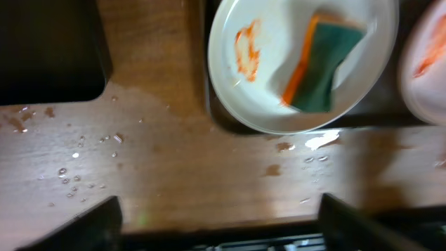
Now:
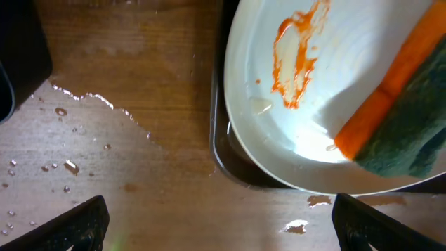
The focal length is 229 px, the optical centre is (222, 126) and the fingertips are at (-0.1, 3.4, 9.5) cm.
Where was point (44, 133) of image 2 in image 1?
[103, 114]
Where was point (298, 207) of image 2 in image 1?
[271, 154]
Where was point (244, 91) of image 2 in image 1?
[222, 74]
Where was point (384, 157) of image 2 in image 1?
[304, 99]
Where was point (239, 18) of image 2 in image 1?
[213, 34]
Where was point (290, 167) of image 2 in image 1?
[259, 119]
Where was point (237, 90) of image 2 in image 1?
[218, 73]
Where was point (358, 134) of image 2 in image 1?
[290, 90]
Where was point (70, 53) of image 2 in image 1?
[123, 62]
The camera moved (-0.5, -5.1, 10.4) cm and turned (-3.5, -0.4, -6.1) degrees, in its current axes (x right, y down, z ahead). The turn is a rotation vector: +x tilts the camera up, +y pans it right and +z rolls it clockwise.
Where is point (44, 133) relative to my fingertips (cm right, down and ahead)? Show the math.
Same point in image 1: (103, 114)
Lens distortion: small
Corrected for the turn = (103, 114) rotated by (3.5, 0.4, 6.1) degrees = (107, 87)
Shift in x = 107 − 44 = 63 px
Pixels from centre = 107 − 222 = -115 px
Depth = (focal length × move right − pixels from centre × move ahead) ÷ shift = (229 × (-0.5) − (-115) × 10.4) ÷ 63 = (-114.5 − (-1196)) ÷ 63 = 1081.5 ÷ 63 = 17.2 cm
Right of the camera ≈ -13.5 cm
Down from the camera ≈ 0.5 cm
Offset = (right, down, depth) − fingertips = (-13.5, 0.5, 17.2) − (-0.1, 3.4, 9.5) = (-13.4, -2.9, 7.7) cm
If I closed now, would that point be between the fingertips? no
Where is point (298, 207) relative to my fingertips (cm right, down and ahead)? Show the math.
Same point in image 1: (271, 154)
Lens distortion: small
Corrected for the turn = (271, 154) rotated by (3.5, 0.4, 6.1) degrees = (270, 145)
Shift in y = 145 − 207 = -62 px
Pixels from centre = 145 − 126 = 19 px
Depth = (focal length × move down − pixels from centre × move ahead) ÷ shift = (229 × (-5.1) − 19 × 10.4) ÷ (-62) = (-1167.9 − 197.6) ÷ (-62) = -1365.5 ÷ (-62) = 22.0 cm
Right of the camera ≈ 7.5 cm
Down from the camera ≈ 7.9 cm
Offset = (right, down, depth) − fingertips = (7.5, 7.9, 22.0) − (-0.1, 3.4, 9.5) = (7.6, 4.5, 12.5) cm
If I closed now, would that point be between the fingertips? no
